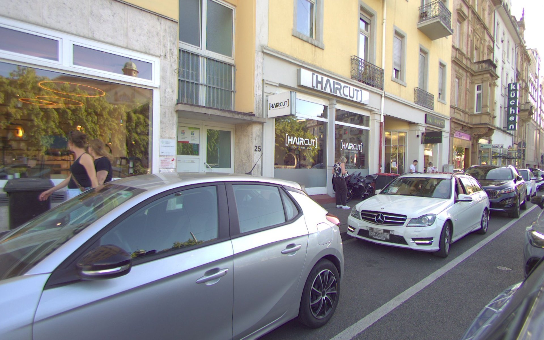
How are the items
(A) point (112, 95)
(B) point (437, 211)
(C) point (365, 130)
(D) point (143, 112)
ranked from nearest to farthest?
(B) point (437, 211) < (D) point (143, 112) < (A) point (112, 95) < (C) point (365, 130)

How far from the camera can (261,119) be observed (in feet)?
25.0

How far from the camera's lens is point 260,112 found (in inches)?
308

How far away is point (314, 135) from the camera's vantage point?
10.4 meters

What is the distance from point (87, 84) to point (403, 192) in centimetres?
757

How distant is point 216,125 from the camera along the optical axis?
26.1 ft

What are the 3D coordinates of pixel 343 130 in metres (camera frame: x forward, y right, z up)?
(15.07, 4.01, 1.87)

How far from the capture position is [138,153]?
7.33 meters

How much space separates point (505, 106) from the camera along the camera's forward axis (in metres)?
29.0

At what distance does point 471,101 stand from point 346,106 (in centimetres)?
1625

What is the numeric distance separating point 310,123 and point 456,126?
32.4ft

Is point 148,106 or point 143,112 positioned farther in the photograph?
point 143,112

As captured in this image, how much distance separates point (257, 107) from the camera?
7771mm

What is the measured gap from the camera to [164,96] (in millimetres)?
6074

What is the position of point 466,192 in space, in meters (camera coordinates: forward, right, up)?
(5.44, 3.83, -0.49)

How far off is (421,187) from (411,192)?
2.10 feet

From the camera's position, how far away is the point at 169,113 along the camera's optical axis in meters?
6.16

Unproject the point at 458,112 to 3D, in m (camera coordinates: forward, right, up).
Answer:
(19.02, 12.86, 3.51)

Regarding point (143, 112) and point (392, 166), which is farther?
point (392, 166)

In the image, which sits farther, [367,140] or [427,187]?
[367,140]

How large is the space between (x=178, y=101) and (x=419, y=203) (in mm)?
5351

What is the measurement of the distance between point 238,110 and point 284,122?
8.72 metres

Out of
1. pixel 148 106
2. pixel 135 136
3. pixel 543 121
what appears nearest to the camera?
pixel 148 106
